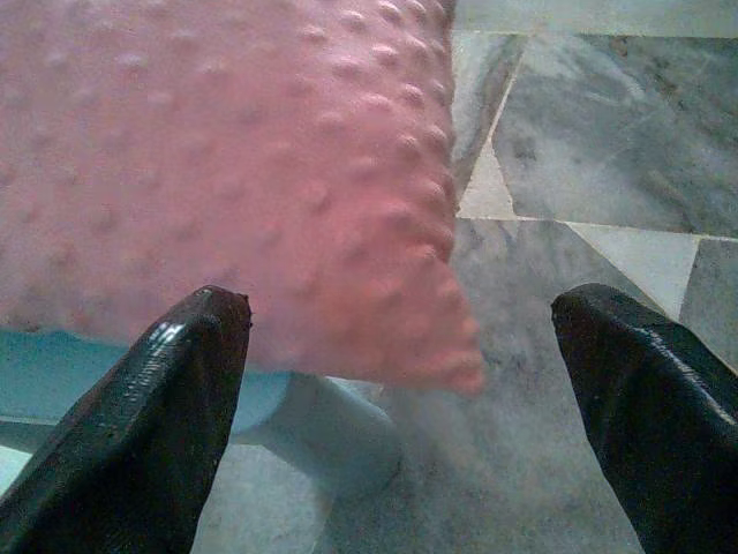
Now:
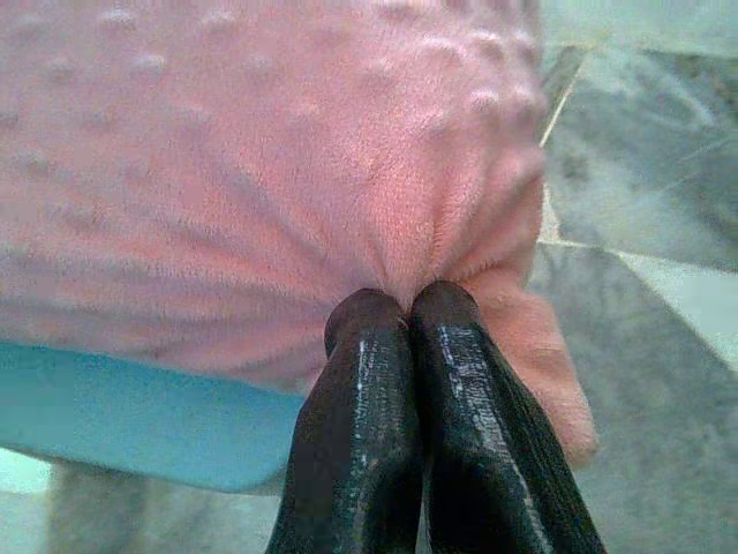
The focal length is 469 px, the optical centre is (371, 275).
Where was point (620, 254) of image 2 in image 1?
[570, 223]
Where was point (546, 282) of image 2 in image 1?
[505, 254]
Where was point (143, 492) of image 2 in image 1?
hidden
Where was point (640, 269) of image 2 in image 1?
[588, 235]
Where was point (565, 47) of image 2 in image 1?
[509, 36]
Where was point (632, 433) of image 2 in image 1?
hidden
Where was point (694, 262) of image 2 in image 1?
[634, 225]
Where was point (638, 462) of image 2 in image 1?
hidden
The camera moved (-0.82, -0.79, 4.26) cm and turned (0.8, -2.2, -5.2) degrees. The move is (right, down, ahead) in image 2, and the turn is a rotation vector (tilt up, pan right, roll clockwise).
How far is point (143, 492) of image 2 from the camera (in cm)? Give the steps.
In image 1: hidden, so can't triangulate
Depth ≈ 44.8 cm
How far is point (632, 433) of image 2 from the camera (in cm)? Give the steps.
In image 1: hidden, so can't triangulate
Depth ≈ 43.2 cm
